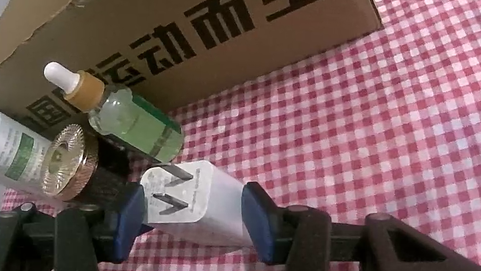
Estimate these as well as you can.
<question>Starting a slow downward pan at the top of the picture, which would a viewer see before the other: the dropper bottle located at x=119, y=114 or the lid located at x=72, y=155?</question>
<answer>the dropper bottle</answer>
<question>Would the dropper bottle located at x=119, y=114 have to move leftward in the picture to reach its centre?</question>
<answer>no</answer>
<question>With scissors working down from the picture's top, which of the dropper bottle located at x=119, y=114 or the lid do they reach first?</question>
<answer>the dropper bottle</answer>
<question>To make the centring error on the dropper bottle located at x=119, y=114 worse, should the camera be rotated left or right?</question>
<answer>right</answer>
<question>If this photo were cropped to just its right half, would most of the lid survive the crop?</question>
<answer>no</answer>
